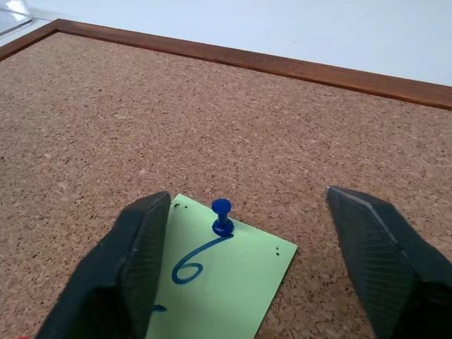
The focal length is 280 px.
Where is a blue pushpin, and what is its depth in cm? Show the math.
Position in the image: (223, 226)
Opposite edges: (221, 198), (223, 236)
Span in pixels = sqrt((223 - 221)^2 + (236 - 198)^2) = 38 px
Actual span ≈ 1.4 cm
Depth = focal length * actual span / span in pixels = 280 * 1.4 / 38 = 10.3 cm
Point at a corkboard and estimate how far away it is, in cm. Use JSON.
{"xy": [110, 123], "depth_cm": 15.0}
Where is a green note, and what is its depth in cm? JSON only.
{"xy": [224, 303], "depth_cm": 8.6}
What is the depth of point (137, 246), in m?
0.074
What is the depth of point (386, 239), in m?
0.067
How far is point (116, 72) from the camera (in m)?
0.187
